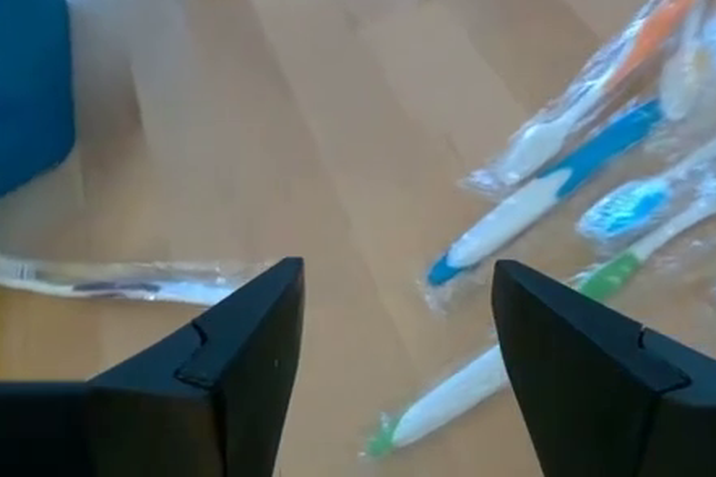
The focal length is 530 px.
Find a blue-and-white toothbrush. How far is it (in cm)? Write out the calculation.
Pixel: (562, 177)
Edges: (428, 281), (658, 104)
Apparent size = √((658 - 428)² + (281 - 104)²) = 290 px
Real size ≈ 11.9 cm
Depth = focal length × real size / apparent size = 530 × 11.9 / 290 = 21.7 cm
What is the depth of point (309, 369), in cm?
21.9
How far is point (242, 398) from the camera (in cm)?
6.6
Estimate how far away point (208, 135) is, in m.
0.298
